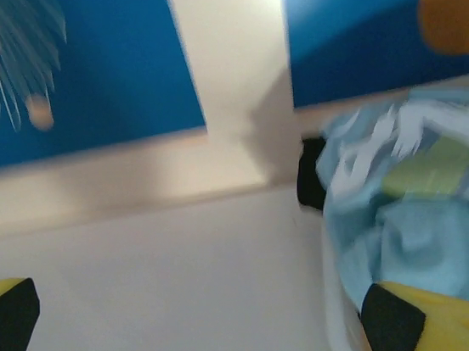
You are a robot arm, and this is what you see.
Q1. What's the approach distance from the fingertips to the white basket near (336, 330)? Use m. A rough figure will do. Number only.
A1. 0.12

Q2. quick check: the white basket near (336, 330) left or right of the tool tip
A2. right

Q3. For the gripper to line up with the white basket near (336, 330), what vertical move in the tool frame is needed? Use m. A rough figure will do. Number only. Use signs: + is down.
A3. +0.16

